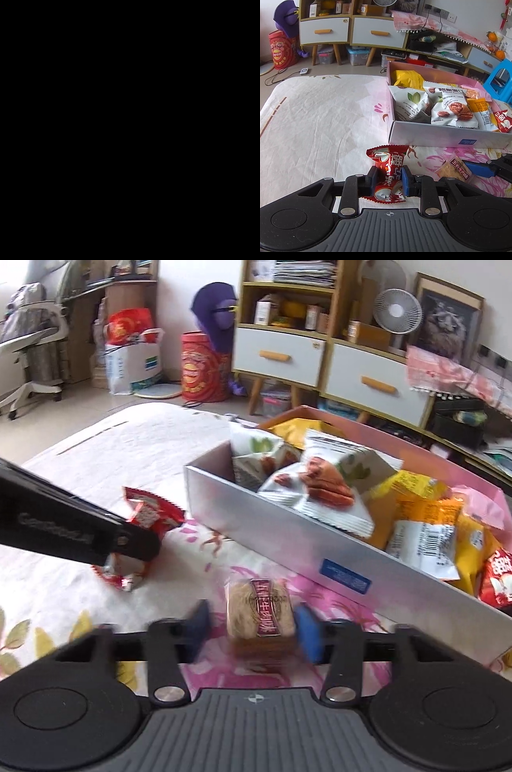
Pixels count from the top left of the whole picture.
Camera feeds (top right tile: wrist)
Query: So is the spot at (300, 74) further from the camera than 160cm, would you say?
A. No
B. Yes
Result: A. No
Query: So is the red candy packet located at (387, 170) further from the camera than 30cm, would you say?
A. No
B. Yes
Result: A. No
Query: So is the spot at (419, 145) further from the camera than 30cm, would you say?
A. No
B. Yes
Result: A. No
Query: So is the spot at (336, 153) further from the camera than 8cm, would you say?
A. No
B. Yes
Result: B. Yes
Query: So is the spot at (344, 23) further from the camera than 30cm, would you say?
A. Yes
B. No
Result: A. Yes
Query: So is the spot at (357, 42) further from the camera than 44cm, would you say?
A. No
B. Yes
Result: B. Yes
